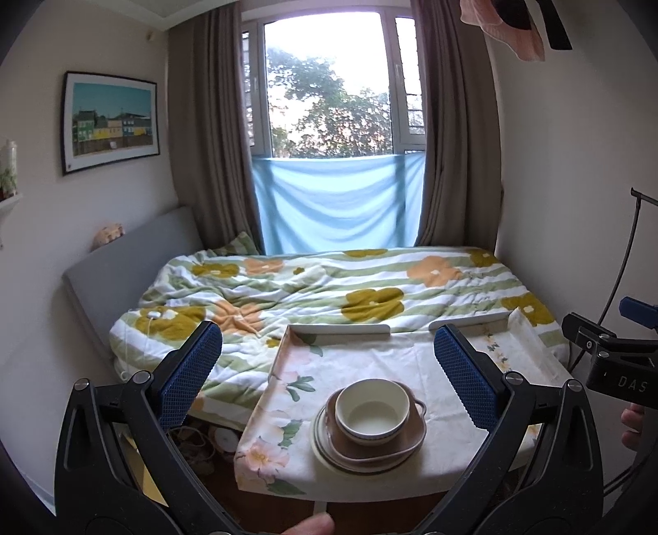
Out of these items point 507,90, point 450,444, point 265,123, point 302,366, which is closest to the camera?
point 450,444

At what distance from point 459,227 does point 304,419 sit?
4.683 ft

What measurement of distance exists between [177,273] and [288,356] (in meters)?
0.973

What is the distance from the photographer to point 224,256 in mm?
1680

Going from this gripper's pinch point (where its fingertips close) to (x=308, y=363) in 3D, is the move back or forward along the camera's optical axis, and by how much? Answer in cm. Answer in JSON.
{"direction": "forward", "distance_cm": 46.2}

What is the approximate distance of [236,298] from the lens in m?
1.228

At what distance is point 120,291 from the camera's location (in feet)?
2.939

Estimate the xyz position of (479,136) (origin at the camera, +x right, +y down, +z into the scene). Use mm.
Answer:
(856, -681, 1140)

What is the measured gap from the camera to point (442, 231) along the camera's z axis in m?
1.497

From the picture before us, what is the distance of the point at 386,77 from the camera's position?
49.14 inches

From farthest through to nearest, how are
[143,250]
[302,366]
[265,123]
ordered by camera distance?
[265,123] → [143,250] → [302,366]

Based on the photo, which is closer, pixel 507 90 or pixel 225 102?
pixel 507 90

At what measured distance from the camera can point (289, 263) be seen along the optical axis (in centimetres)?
156.0

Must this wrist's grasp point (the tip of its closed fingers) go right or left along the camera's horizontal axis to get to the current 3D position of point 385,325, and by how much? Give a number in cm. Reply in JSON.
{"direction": "right", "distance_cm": 15.0}

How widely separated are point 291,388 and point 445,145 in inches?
53.27

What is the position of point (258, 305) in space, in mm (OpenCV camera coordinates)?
(-351, 250, 1196)

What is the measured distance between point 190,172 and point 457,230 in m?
1.796

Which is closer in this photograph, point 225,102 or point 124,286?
point 124,286

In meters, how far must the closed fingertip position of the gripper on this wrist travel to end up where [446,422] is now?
0.458

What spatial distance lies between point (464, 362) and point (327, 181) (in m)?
1.607

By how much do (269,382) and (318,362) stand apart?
137 millimetres

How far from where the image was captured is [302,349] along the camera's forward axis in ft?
2.096

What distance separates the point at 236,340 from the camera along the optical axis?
0.969 meters

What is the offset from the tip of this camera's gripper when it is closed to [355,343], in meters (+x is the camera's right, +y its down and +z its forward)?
(0.068, 0.202, 0.514)

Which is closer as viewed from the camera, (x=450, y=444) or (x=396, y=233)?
(x=450, y=444)

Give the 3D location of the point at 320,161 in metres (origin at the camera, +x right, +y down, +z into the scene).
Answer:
(-0.060, -0.605, 1.544)

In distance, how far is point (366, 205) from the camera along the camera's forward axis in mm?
1650
